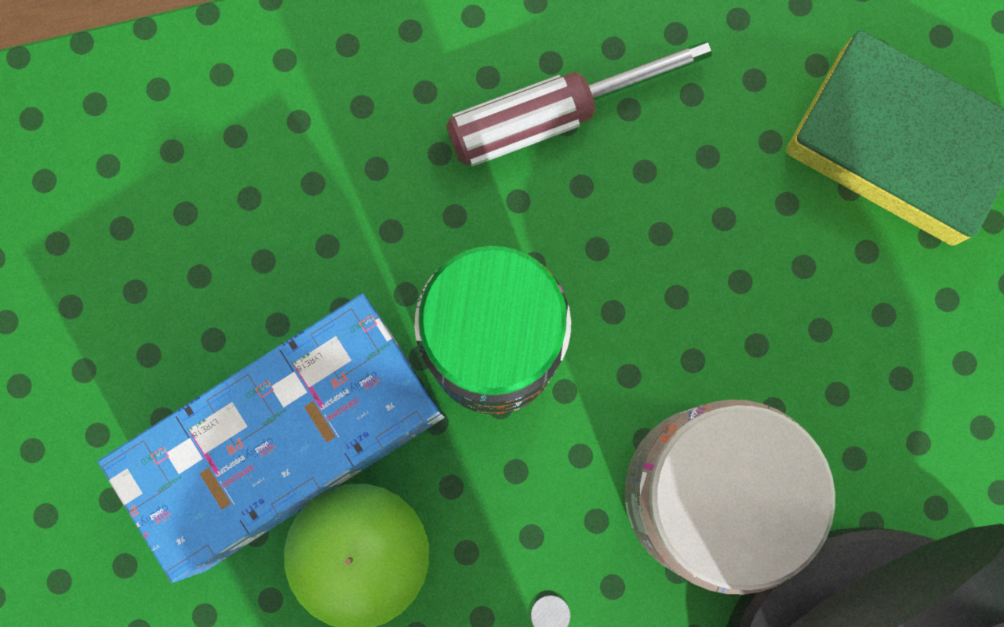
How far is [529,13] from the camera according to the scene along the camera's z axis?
2.329 feet

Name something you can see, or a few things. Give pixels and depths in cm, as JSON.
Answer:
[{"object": "sponge", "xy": [905, 139], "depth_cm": 67.1}]

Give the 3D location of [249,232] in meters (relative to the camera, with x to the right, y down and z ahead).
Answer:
(-0.122, -0.039, 0.698)

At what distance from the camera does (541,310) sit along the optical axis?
53.9 cm

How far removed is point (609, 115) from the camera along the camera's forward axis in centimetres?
70.5

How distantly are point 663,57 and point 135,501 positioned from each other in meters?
0.319

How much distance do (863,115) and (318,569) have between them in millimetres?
324

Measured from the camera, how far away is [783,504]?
0.587m

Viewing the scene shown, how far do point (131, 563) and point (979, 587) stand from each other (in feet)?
1.272

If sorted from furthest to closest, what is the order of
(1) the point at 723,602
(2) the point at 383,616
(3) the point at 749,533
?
(1) the point at 723,602
(2) the point at 383,616
(3) the point at 749,533

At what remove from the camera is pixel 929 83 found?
0.674m

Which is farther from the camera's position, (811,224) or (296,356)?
(811,224)

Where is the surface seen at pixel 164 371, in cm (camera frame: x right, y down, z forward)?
(-16.2, 2.8, 69.1)

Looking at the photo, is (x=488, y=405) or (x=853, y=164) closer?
(x=488, y=405)

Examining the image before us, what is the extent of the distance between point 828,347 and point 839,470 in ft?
0.193

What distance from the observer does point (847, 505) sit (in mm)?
685

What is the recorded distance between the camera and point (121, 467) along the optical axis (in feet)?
2.012

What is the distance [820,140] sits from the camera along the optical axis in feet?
2.200
